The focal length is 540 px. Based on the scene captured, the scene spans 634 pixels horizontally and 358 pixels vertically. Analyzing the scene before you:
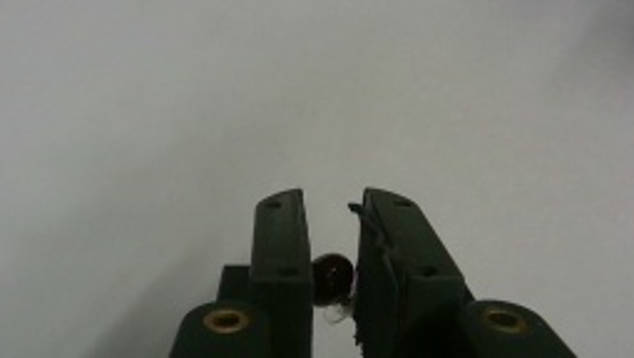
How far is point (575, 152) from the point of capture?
203 mm

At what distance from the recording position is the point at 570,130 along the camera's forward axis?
208mm

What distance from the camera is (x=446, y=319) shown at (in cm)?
7.7

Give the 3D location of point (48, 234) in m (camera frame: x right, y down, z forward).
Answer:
(-0.079, 0.016, 0.153)

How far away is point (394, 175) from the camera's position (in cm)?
18.5

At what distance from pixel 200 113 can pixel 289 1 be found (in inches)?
2.50

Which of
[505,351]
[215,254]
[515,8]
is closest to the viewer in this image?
[505,351]

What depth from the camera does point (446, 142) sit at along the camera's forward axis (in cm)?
19.5

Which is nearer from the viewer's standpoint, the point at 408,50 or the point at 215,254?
the point at 215,254

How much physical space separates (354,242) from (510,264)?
51 millimetres

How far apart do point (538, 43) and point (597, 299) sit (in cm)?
10.6

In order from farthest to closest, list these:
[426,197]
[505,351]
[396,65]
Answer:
[396,65] → [426,197] → [505,351]

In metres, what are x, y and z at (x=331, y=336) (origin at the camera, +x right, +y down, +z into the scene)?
(0.004, 0.046, 0.153)

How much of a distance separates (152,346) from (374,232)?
8.3cm

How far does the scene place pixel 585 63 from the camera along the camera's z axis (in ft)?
0.743

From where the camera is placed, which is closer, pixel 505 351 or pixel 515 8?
pixel 505 351

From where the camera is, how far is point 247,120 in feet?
0.606

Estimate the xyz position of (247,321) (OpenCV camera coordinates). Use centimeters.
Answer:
(-0.9, 1.9, 7.0)

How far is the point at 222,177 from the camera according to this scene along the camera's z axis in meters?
0.172

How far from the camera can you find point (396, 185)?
0.600 feet

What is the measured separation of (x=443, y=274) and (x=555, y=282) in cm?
11.6

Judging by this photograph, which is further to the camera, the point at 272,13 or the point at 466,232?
the point at 272,13

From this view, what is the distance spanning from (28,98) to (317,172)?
98 millimetres
